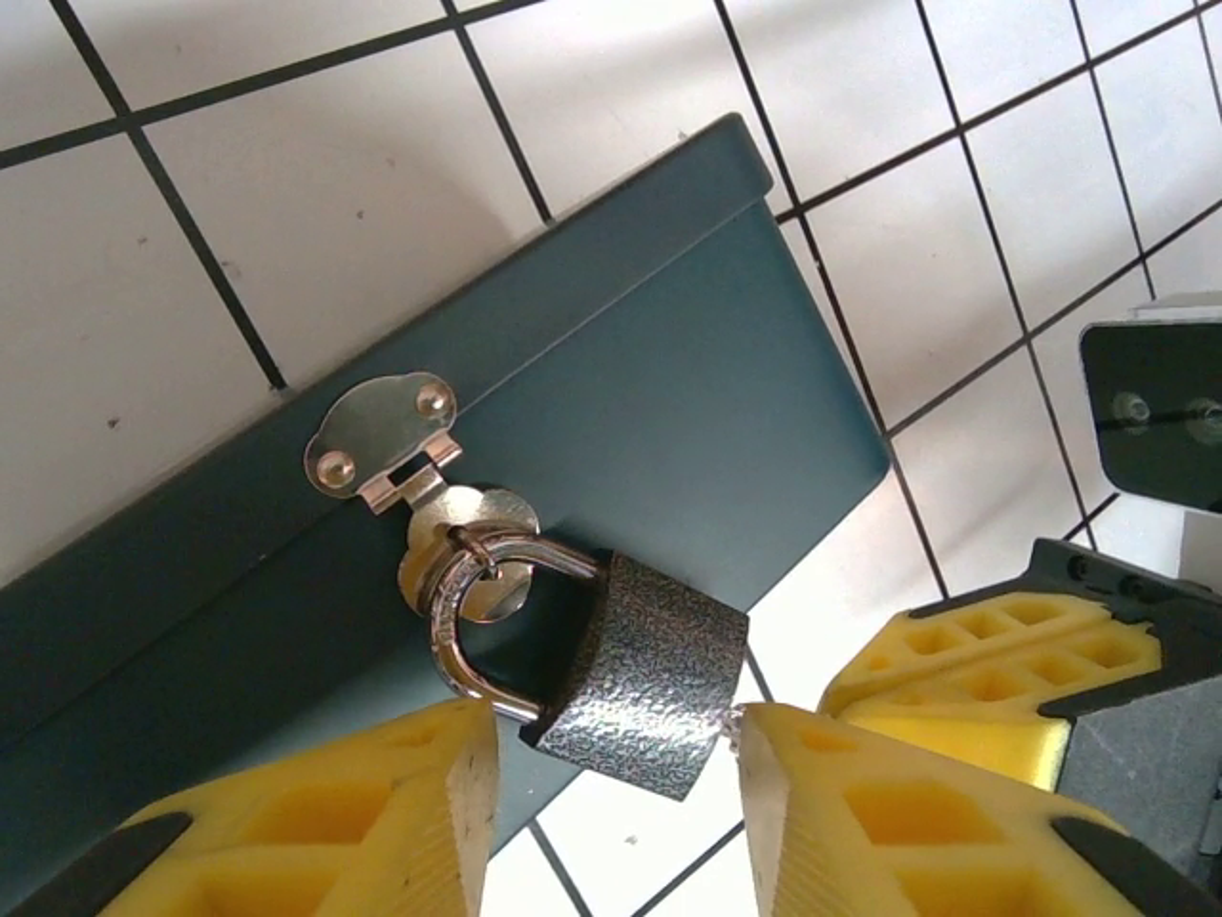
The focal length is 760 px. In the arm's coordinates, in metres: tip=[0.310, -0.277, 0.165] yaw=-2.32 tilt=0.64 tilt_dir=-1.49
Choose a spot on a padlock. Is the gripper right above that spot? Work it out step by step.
Padlock: at (634, 669)
Where the gripper would land: (558, 695)
Offset right in the picture ~ 0.011 m
Offset up in the picture ~ 0.003 m
Picture right, in the arm's axes = (cos(yaw), sin(yaw)) = (cos(-2.32), sin(-2.32)) = (-0.681, -0.732)
Picture up, in the arm's axes = (-sin(yaw), cos(yaw)) = (0.732, -0.681)
Move = offset right * picture right + offset up * picture up = 0.011 * (-0.681, -0.732) + 0.003 * (0.732, -0.681) = (-0.005, -0.010) m
Target = tip + move = (0.310, -0.277) + (-0.005, -0.010) = (0.305, -0.287) m
Length of the move = sqrt((-0.005)**2 + (-0.010)**2) = 0.011 m
Lined up (within 0.02 m)? 0.011 < 0.02, so yes
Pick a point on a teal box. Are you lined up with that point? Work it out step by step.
Teal box: at (631, 365)
Where the gripper would land: (558, 695)
Offset right in the picture ~ 0.015 m
Offset up in the picture ~ 0.050 m
Picture right, in the arm's axes = (cos(yaw), sin(yaw)) = (cos(-2.32), sin(-2.32)) = (-0.681, -0.732)
Picture up, in the arm's axes = (-sin(yaw), cos(yaw)) = (0.732, -0.681)
Move = offset right * picture right + offset up * picture up = 0.015 * (-0.681, -0.732) + 0.050 * (0.732, -0.681) = (0.026, -0.045) m
Target = tip + move = (0.310, -0.277) + (0.026, -0.045) = (0.336, -0.322) m
Length of the move = sqrt(0.026**2 + (-0.045)**2) = 0.052 m
Lined up (within 0.02 m)? 0.052 >= 0.02, so no
